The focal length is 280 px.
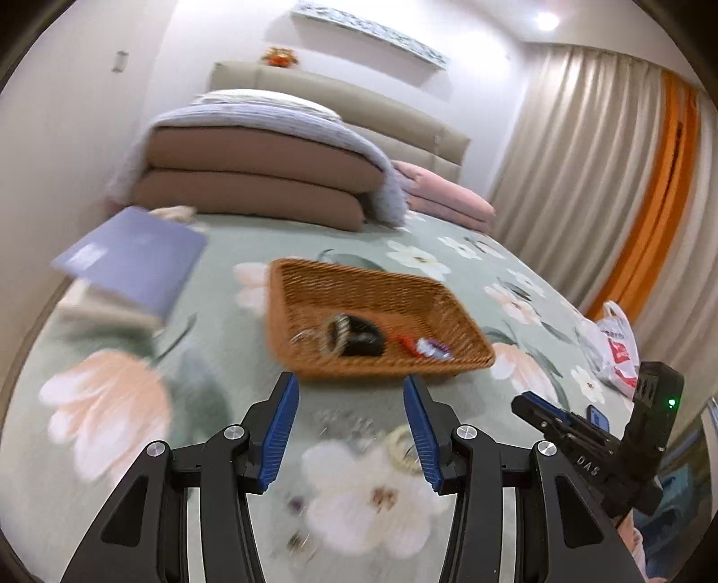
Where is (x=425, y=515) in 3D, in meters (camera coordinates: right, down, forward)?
(0.068, 0.195, 0.199)

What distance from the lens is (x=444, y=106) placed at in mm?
1687

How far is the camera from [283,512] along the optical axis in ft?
0.568

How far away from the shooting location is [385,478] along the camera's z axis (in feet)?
0.738

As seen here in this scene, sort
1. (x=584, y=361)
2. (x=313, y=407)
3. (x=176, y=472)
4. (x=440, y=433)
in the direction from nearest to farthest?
(x=176, y=472)
(x=440, y=433)
(x=313, y=407)
(x=584, y=361)

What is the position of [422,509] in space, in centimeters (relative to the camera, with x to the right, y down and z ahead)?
(6.6, 19.0, 20.4)

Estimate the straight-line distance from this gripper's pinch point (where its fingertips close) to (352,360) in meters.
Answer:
0.126

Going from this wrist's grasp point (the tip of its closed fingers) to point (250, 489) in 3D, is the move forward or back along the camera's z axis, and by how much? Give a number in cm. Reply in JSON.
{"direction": "back", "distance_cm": 6.4}

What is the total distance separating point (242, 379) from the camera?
0.269 m

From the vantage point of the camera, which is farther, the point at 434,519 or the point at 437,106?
the point at 437,106

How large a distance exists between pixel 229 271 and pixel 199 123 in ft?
1.258

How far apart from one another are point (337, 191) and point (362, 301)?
0.417 metres

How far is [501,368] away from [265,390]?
15.10 inches

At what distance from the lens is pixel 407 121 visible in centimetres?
157.0

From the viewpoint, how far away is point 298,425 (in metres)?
0.248

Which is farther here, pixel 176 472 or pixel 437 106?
pixel 437 106

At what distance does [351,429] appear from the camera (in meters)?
0.262

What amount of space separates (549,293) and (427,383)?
102.0 centimetres

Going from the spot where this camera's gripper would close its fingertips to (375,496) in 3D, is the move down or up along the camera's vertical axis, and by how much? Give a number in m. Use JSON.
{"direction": "down", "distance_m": 0.136}

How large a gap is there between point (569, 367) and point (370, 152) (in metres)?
0.760

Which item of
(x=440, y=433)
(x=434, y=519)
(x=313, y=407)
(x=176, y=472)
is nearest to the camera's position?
(x=176, y=472)

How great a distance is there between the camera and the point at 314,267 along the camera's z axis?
1.254 feet

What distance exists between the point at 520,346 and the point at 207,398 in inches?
22.74

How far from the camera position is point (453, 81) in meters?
1.559

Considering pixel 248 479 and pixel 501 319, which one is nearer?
pixel 248 479

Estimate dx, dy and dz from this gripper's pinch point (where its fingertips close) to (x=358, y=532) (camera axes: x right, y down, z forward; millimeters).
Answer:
(4, 152, 44)

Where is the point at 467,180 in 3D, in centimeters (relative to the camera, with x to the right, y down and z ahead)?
(102.3, -113.6, 215.3)
